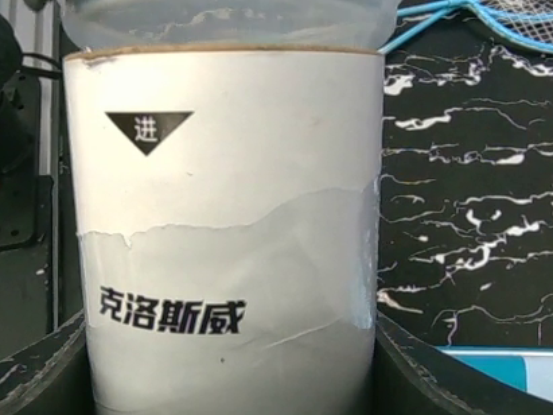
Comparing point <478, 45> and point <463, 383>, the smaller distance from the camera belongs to point <463, 383>.
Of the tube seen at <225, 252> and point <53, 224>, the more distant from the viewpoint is point <53, 224>.
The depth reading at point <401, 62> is 55cm.
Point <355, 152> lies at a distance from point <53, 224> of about 40cm.
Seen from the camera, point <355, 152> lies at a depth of 8cm.
